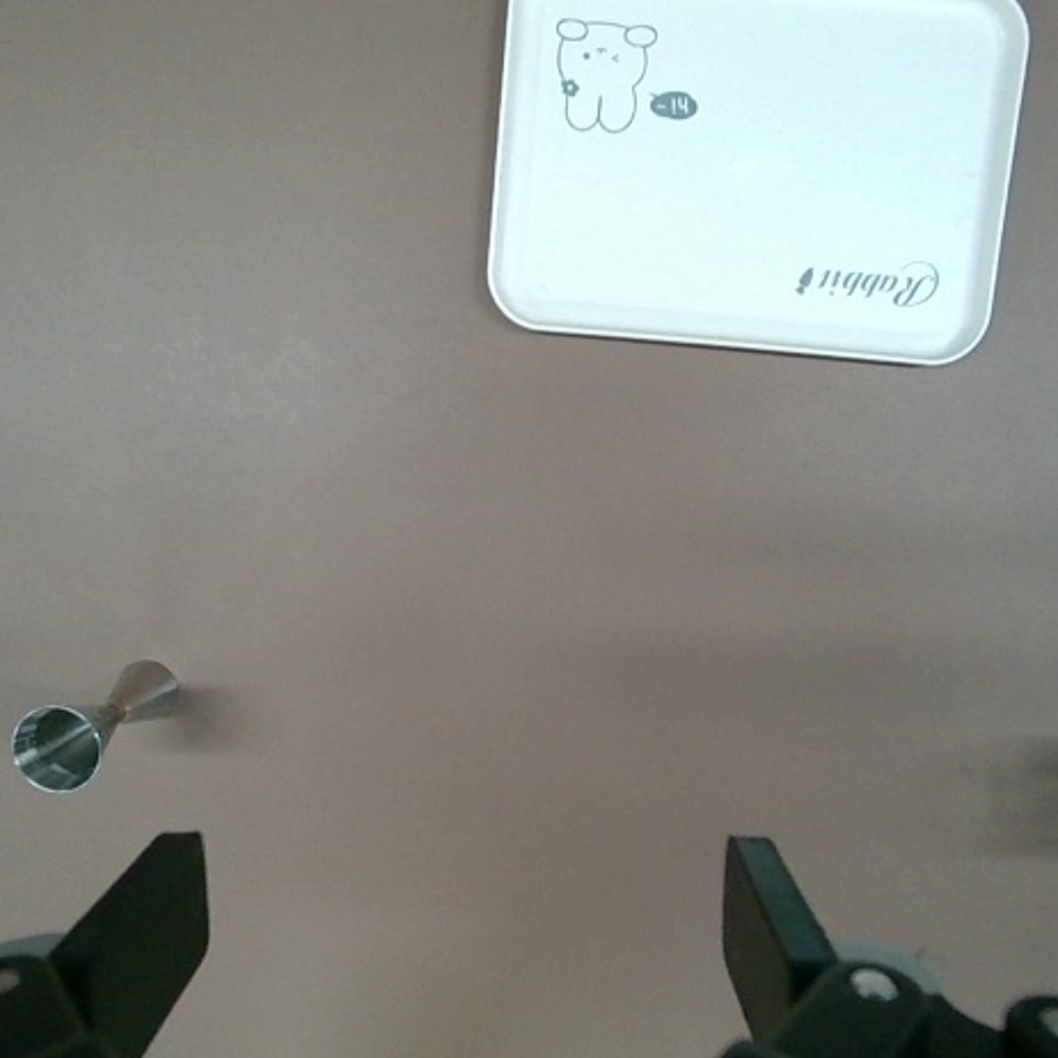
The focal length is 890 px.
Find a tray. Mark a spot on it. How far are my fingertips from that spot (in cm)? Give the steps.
Where the fingertips would meet: at (464, 890), depth ~ 16.4 cm
Tray: at (759, 172), depth ~ 53.3 cm
Forward = object depth - fingertip depth = 53.3 - 16.4 = 36.9 cm
Right of the fingertips ~ 15.4 cm
Down from the fingertips ~ -29.3 cm
Distance = sqrt(forward**2 + right**2 + down**2) = sqrt(36.9**2 + 15.4**2 + (-29.3)**2) = 49.6 cm
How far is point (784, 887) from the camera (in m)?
0.131
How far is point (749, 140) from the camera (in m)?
0.531
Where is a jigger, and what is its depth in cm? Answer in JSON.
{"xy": [62, 740], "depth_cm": 47.7}
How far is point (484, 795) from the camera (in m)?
0.585
